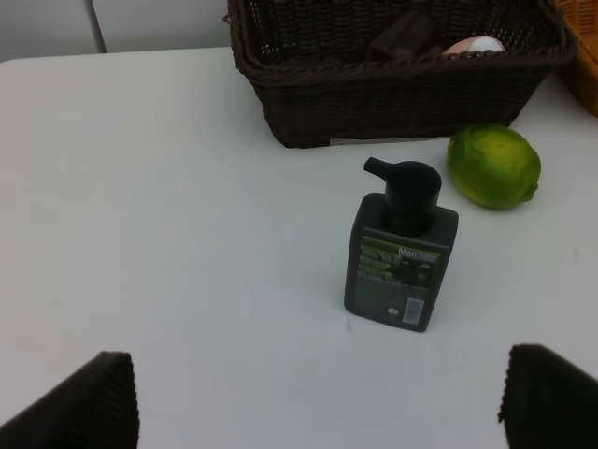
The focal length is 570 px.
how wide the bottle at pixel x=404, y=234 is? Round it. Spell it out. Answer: six centimetres
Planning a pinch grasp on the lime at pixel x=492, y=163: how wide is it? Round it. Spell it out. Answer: seven centimetres
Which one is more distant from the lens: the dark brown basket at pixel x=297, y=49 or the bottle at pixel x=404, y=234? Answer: the dark brown basket
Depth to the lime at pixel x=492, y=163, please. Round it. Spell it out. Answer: forty-six centimetres
